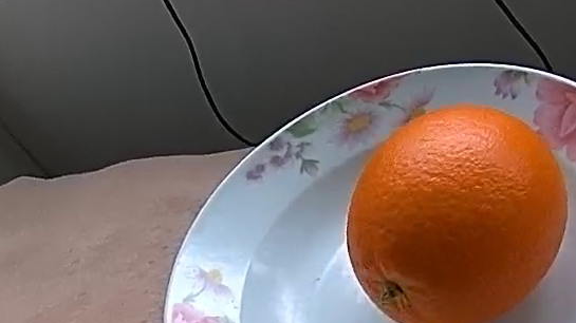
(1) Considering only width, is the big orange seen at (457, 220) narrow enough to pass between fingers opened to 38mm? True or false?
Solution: false
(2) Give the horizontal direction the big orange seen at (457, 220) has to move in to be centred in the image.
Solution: left
